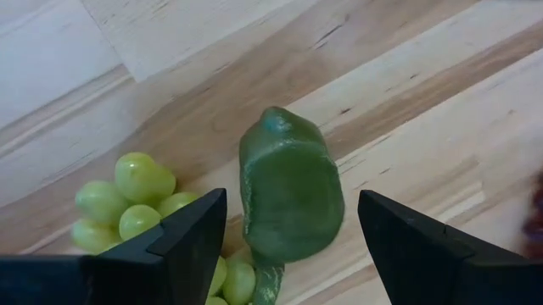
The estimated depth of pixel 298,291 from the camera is 19 cm.
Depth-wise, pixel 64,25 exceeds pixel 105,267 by 8 cm.
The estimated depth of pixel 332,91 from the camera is 15 cm.
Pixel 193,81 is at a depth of 13 cm.
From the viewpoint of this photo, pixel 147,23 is 12 cm away.
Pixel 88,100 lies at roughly 13 cm from the camera.
